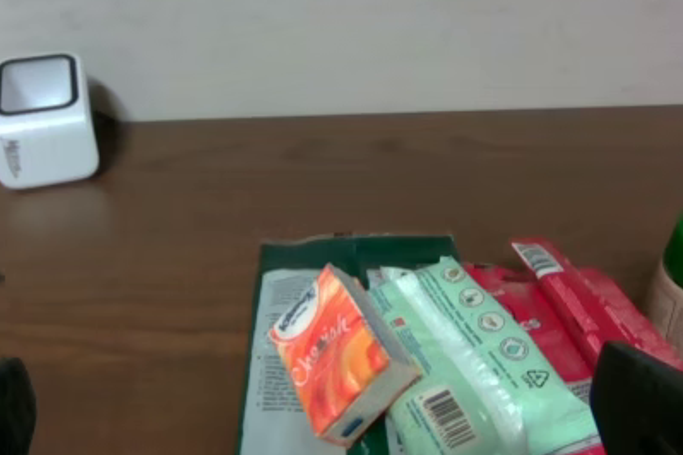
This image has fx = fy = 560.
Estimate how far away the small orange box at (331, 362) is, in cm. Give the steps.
Real span: about 5.4 cm
Endpoints: (298, 396), (379, 315)
Apparent span = sqrt((379 - 298)^2 + (396 - 315)^2) = 115 px
Depth = focal length * real span / apparent span = 560 * 5.4 / 115 = 26.3 cm
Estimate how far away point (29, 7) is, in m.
0.548
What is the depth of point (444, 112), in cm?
61.2
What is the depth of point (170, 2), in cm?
54.7
